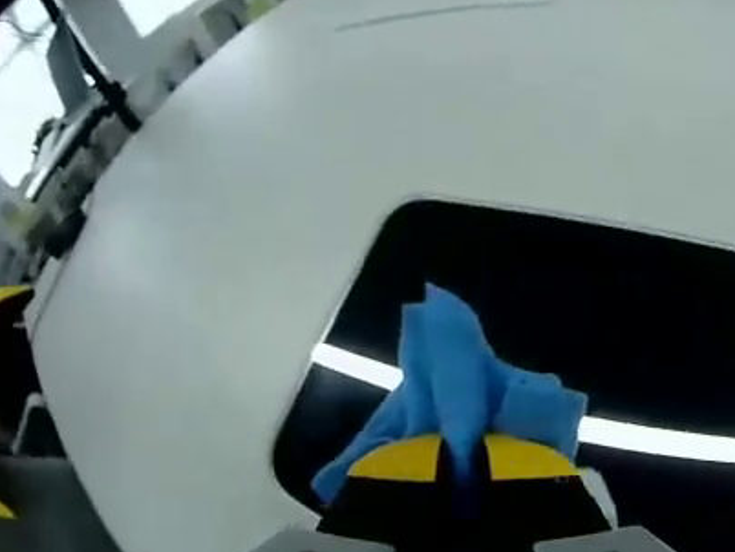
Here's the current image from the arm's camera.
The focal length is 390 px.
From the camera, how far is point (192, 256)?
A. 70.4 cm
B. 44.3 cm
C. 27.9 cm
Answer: C.
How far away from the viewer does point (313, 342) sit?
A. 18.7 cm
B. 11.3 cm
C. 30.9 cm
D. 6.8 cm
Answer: A.
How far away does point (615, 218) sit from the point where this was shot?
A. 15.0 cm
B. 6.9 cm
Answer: A.
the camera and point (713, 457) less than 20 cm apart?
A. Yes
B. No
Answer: A.
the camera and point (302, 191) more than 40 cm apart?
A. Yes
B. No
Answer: B.
